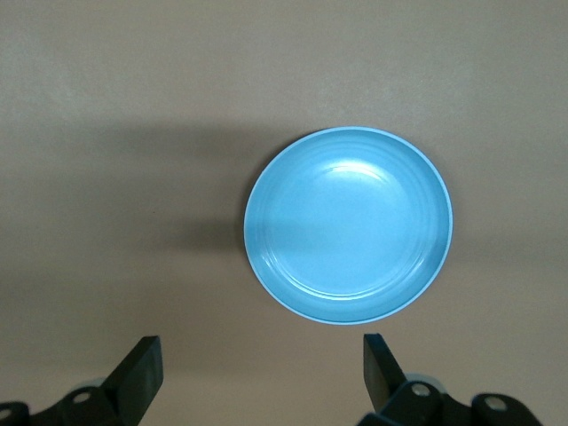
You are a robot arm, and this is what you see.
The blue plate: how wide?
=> Approximately 19.5 cm
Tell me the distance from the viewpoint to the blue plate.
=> Approximately 34.0 cm
